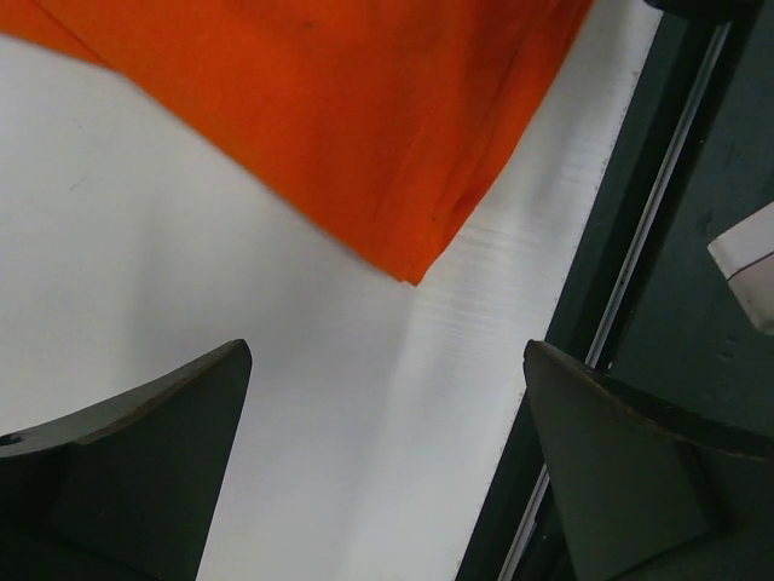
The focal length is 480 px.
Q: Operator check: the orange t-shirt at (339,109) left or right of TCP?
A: left
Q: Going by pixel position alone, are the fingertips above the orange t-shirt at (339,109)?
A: no
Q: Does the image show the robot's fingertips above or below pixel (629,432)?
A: above
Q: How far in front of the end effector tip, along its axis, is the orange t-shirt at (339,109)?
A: 3.1 inches
